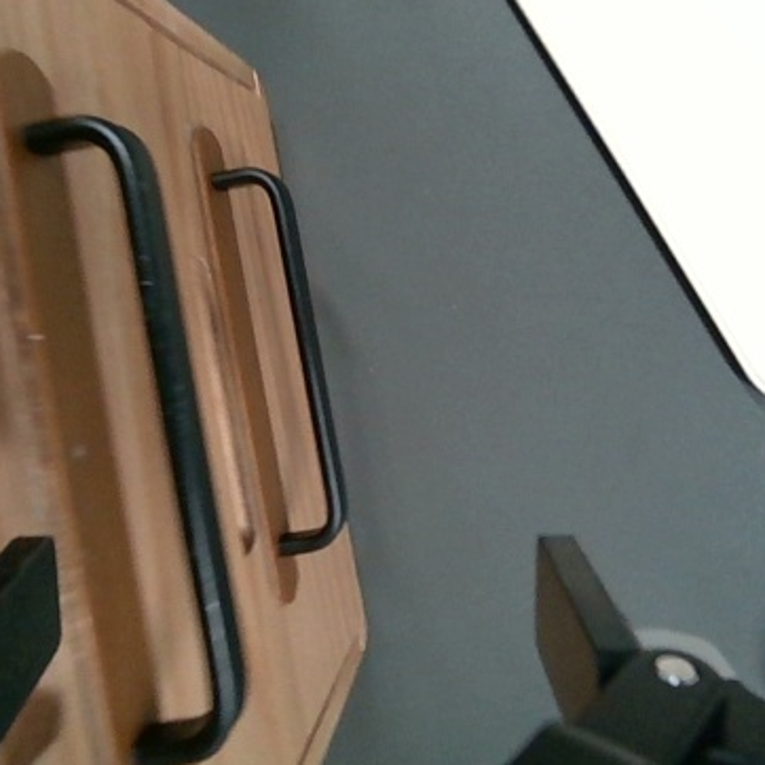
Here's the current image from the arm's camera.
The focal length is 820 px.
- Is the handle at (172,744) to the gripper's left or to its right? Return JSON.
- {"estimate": "left"}
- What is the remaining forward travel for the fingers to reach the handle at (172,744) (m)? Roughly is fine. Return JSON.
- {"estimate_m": 0.03}
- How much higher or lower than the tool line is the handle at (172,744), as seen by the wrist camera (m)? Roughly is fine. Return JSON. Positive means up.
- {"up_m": -0.07}
